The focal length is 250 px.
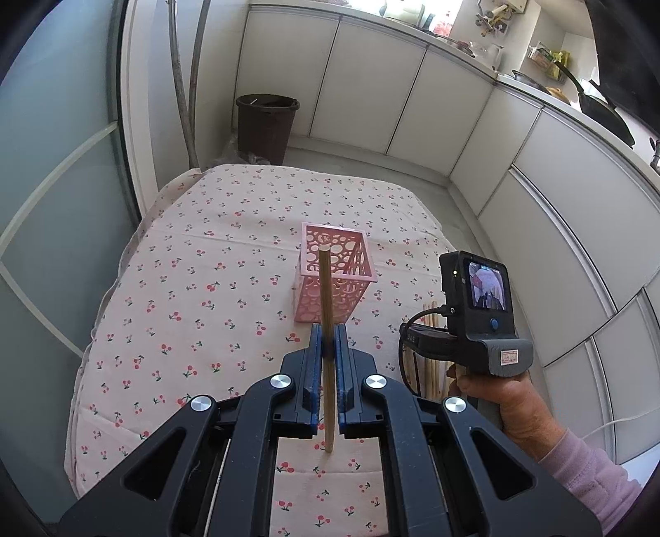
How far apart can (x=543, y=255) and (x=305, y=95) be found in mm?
1166

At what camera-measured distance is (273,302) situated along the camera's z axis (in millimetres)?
324

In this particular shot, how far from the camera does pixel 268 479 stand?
0.045 meters

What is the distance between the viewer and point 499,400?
6.11 inches

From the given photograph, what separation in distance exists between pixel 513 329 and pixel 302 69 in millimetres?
1186

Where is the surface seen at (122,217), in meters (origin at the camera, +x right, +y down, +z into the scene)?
(-0.348, -0.087, 0.314)

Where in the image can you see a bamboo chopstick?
(327,310)

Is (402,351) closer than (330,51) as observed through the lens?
Yes

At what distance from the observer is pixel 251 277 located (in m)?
0.339

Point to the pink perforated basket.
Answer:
[335, 278]

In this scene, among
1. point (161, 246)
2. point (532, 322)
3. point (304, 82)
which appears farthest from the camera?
point (304, 82)

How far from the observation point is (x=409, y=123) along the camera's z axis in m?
1.057

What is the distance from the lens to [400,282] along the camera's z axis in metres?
0.400

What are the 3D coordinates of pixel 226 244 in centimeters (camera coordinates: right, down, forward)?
(-15.8, -3.9, 36.6)

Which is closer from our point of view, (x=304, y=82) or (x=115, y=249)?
(x=115, y=249)

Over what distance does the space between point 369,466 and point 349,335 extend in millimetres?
168

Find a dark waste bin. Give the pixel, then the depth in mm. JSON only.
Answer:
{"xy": [266, 122], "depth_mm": 814}

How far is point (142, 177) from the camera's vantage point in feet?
1.080

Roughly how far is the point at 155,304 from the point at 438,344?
1.079 feet

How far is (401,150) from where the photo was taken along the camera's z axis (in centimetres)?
118.4
